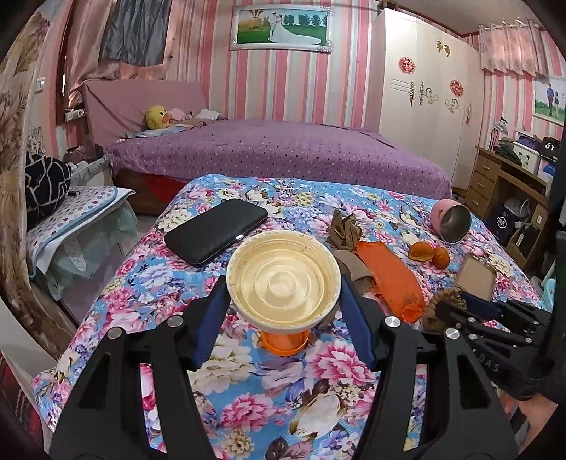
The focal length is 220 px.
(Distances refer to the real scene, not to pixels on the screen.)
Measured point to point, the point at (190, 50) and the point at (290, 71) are 1.37 metres apart.
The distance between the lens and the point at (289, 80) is 2.39 metres.
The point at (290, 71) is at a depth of 2.32 metres.
